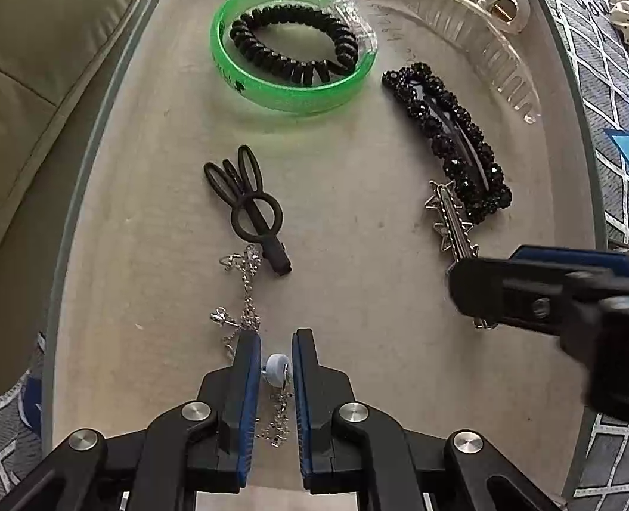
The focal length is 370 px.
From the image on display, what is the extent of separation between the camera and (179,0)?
0.147m

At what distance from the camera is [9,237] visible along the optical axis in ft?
1.108

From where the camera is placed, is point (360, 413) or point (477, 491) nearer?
point (477, 491)

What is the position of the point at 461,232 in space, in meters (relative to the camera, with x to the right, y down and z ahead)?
(0.062, -0.009, 0.146)

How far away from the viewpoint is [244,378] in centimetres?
9.4

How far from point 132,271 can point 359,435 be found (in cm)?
10.8

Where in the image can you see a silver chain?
(250, 318)

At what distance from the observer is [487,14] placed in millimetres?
142

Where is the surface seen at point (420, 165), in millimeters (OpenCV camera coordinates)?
(47, -39, 155)

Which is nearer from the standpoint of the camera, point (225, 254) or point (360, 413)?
point (360, 413)

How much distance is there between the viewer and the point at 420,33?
0.169 meters

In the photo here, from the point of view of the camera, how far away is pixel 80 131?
36.9 cm

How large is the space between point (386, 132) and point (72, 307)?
14.7 centimetres

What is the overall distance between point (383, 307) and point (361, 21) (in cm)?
12.9

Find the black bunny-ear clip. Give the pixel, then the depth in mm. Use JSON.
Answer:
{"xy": [250, 211], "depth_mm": 141}

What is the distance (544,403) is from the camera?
0.144m

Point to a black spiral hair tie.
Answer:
[295, 47]

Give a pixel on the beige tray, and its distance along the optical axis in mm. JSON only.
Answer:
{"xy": [131, 173], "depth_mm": 138}

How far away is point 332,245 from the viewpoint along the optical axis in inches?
5.69

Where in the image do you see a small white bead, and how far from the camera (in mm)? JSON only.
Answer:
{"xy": [275, 367], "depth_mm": 130}

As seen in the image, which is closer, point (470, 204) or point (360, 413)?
point (360, 413)

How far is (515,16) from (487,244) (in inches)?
5.19
